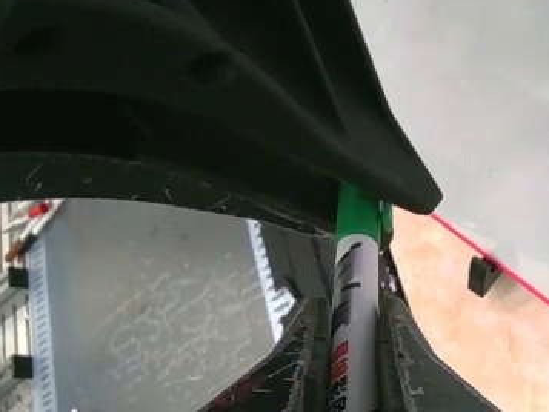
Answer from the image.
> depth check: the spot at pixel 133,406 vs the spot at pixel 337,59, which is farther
the spot at pixel 133,406
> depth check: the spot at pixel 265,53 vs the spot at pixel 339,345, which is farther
the spot at pixel 265,53
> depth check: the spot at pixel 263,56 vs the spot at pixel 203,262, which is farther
the spot at pixel 203,262
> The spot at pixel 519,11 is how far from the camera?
approx. 10.2 inches
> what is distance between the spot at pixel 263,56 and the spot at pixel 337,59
approx. 1.2 inches
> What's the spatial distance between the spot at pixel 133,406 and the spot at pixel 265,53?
approx. 23.6 inches
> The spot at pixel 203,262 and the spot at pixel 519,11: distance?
approx. 18.0 inches
